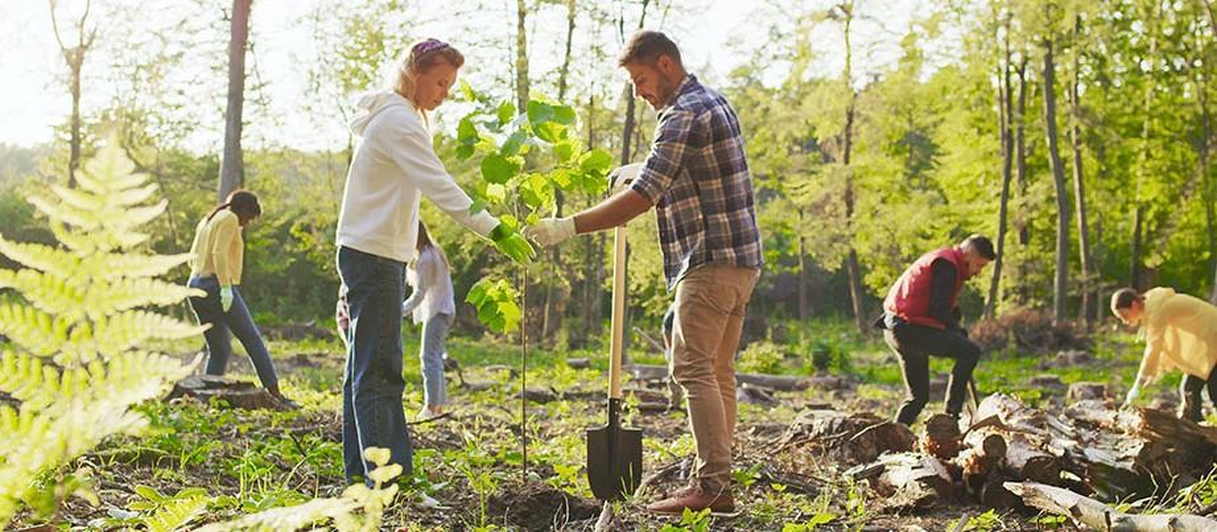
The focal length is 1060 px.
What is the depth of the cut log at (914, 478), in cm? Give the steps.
Endpoints: (876, 484), (953, 484)
Physical size: about 32.6 cm
Apparent size = 953 - 876 = 77 px
Distance from the camera = focal length * physical size / apparent size = 1060 * 32.6 / 77 = 448.8 cm
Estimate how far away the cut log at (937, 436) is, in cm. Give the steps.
Endpoints: (941, 413), (942, 459)
Physical size: about 22.2 cm
Apparent size = sqrt((942 - 941)^2 + (459 - 413)^2) = 46 px
Distance from the camera = focal length * physical size / apparent size = 1060 * 22.2 / 46 = 511.6 cm
